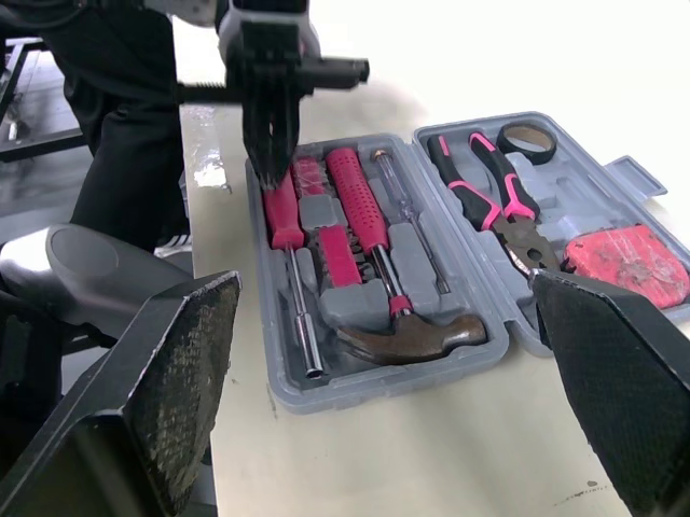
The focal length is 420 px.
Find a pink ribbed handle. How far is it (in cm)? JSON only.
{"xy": [360, 207], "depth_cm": 27.1}
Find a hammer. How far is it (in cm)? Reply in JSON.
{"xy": [415, 341], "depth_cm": 20.8}
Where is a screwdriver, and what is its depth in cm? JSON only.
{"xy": [281, 199], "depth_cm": 26.9}
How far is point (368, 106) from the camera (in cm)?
37.9
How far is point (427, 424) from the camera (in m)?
0.191
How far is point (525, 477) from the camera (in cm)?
17.6
